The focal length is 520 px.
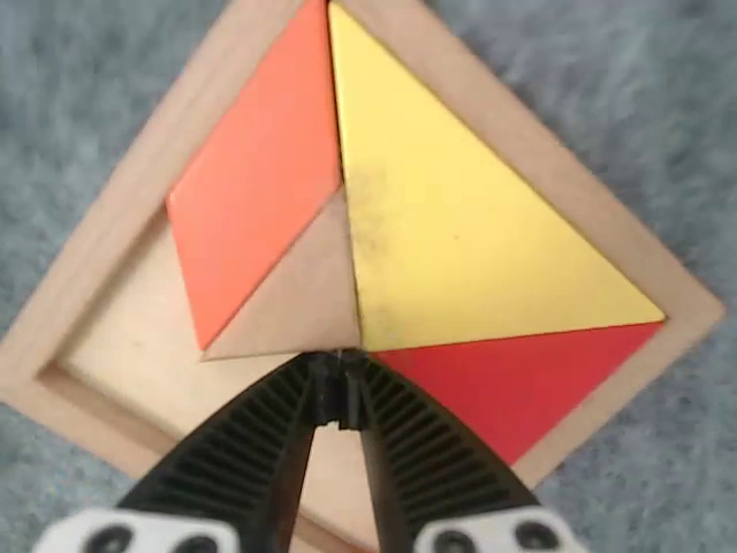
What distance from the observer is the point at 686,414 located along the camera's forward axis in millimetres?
140

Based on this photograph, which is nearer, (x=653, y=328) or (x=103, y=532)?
(x=103, y=532)

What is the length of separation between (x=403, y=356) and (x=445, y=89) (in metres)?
0.058

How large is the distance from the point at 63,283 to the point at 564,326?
4.41 inches

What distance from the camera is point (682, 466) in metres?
0.146

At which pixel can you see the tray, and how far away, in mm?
[111,270], 114 mm

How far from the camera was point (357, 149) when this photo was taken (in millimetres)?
104

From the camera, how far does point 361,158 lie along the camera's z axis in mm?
104

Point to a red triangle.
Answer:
(518,380)

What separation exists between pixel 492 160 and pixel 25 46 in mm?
97

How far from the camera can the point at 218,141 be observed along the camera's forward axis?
103 millimetres

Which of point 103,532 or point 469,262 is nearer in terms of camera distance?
point 103,532

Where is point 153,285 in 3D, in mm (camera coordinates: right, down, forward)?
(-52, 2, 119)

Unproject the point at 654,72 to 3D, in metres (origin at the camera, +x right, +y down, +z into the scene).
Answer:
(0.059, -0.044, 0.111)

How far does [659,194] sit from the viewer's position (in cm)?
12.0

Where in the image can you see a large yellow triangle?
(462,242)

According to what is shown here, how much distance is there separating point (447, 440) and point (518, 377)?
36 mm

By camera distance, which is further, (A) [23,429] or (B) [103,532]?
(A) [23,429]

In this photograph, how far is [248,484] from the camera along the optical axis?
0.274ft

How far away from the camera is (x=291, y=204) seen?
0.107 meters
